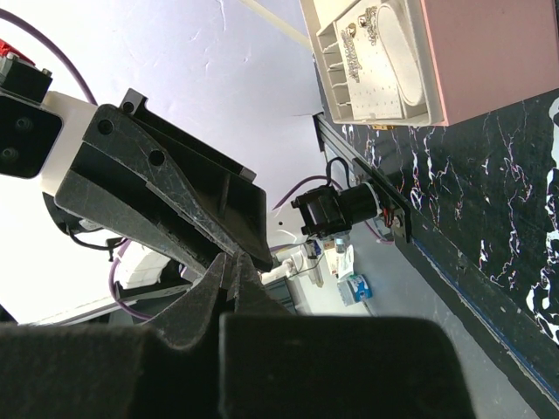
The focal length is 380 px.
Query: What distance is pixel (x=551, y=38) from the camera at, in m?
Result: Approximately 0.240 m
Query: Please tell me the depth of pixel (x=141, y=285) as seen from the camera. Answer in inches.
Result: Approximately 20.8 in
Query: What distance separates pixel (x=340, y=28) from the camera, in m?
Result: Approximately 0.362 m
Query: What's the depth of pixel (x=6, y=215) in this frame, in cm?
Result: Approximately 84.3 cm
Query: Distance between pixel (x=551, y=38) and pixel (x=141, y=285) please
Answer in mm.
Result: Approximately 510 mm
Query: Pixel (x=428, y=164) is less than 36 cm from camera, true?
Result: No
